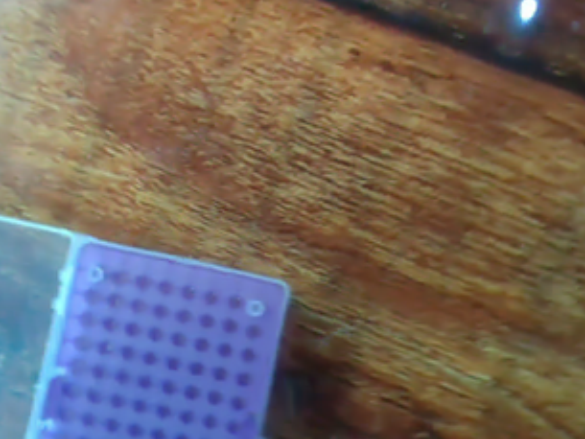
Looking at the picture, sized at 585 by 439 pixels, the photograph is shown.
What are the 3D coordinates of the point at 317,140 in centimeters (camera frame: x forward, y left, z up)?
(36.8, -1.1, 3.3)

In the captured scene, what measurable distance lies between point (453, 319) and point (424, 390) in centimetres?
3.1

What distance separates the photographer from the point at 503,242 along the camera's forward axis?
0.358m

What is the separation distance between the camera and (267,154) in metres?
0.369

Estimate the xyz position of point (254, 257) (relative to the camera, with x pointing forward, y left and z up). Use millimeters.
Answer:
(366, 16, -16)

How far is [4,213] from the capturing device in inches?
14.79

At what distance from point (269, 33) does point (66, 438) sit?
18.5 cm

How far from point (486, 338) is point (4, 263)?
0.676 ft

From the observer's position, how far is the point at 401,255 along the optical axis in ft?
1.185

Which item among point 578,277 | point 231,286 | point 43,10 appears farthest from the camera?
point 43,10

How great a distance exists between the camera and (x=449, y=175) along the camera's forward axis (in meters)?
0.362

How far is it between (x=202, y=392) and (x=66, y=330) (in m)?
0.056

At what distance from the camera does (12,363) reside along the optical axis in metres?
0.368

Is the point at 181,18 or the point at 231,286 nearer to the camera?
the point at 231,286

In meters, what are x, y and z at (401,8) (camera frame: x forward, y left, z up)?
(0.370, -0.046, 0.089)

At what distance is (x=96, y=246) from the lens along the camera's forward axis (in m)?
0.325

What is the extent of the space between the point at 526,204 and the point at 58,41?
0.213 meters

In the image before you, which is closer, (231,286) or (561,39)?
(231,286)

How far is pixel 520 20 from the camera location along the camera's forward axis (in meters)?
0.365

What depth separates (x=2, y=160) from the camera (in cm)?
37.8

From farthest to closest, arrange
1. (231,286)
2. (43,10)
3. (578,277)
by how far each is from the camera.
(43,10) → (578,277) → (231,286)

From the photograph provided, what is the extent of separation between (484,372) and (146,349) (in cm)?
13.8
